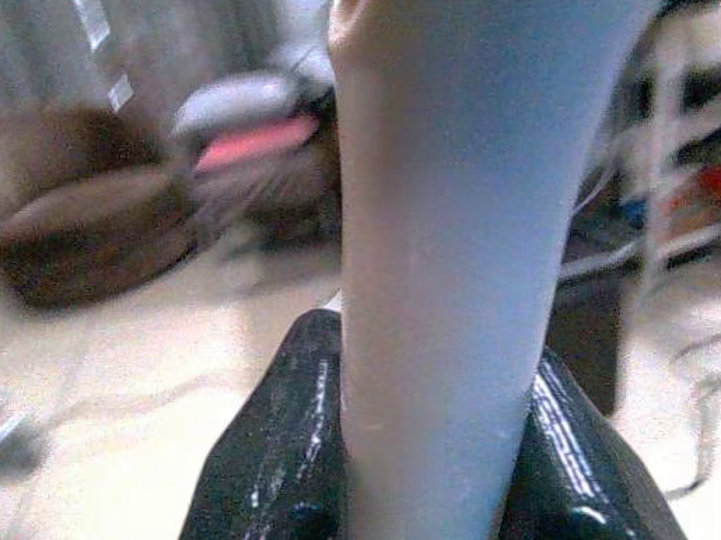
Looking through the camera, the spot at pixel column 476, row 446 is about 6 centimeters away.
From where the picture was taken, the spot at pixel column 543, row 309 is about 6 centimeters away.
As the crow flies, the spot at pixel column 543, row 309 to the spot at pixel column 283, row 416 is 3 centimeters.
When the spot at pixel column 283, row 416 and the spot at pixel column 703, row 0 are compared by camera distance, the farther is the spot at pixel column 703, row 0.
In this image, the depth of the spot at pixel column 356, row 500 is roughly 7 centimeters.
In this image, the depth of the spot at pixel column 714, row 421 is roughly 99 centimeters.
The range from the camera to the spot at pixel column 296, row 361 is 7 centimeters.
